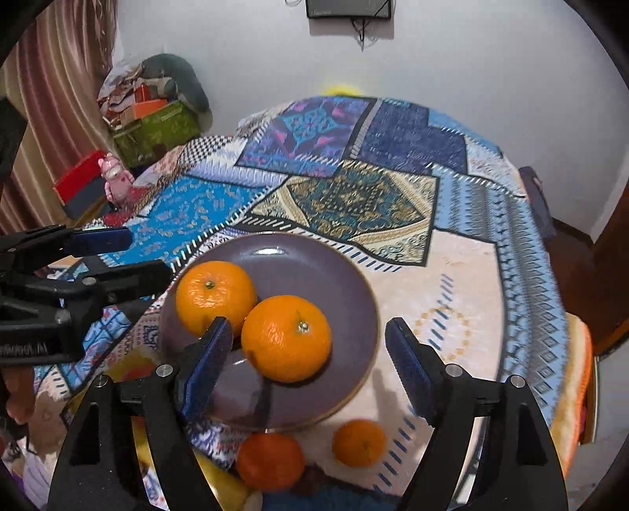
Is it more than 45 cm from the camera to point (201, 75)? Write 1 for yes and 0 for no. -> 1
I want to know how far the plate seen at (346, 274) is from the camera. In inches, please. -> About 9.1 in from the camera.
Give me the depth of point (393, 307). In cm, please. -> About 21.6 cm.
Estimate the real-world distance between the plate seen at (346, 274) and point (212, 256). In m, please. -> I'd say 0.140 m.
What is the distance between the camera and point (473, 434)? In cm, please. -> It's about 12.2 cm away.
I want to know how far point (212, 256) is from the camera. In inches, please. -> Roughly 9.6 in.
